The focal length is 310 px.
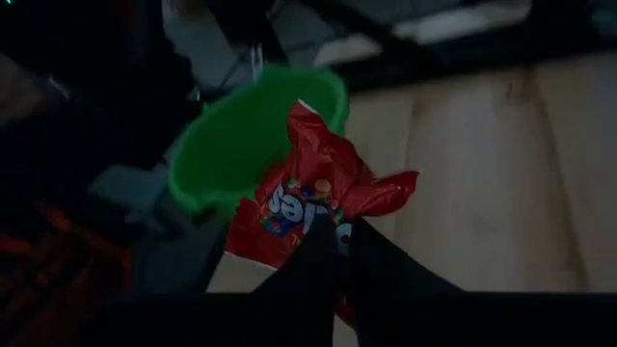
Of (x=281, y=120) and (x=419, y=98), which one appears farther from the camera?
(x=419, y=98)

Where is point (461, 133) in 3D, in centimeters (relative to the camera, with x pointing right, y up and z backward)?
(16.6, 4.6, -34.5)

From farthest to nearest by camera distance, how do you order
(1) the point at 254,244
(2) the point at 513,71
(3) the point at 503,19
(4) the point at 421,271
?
(3) the point at 503,19
(2) the point at 513,71
(1) the point at 254,244
(4) the point at 421,271

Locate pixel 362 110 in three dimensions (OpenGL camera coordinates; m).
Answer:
(0.073, 0.091, -0.442)

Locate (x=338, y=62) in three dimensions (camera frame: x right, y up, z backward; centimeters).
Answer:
(4.7, 19.0, -52.8)

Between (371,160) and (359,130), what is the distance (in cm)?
6.1

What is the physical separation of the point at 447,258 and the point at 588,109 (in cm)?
20.9

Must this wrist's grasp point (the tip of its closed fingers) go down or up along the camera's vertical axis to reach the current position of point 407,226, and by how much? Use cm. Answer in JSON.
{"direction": "down", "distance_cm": 3.0}

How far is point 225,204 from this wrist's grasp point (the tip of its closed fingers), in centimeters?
11.9

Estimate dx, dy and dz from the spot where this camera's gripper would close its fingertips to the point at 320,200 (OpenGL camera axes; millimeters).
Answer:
(-7, 10, -1)

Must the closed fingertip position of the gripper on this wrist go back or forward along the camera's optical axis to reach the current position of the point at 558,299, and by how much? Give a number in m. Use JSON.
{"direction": "back", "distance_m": 0.074}

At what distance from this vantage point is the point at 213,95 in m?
0.629

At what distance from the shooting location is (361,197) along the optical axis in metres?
0.102

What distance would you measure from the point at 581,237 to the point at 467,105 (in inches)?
7.39

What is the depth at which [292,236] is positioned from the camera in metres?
0.116

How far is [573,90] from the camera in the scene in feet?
1.063

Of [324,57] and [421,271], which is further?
[324,57]

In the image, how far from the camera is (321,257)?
0.073 metres

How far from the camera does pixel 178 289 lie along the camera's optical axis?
1.165 ft

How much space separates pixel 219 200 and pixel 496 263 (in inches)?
8.55

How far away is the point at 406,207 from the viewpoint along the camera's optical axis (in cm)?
31.0

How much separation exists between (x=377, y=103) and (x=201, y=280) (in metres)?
0.320

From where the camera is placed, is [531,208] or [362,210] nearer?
[362,210]

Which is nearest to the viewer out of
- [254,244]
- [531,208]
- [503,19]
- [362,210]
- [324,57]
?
[362,210]

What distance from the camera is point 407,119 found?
394mm

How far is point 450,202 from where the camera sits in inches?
11.64

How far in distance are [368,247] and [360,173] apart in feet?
0.114
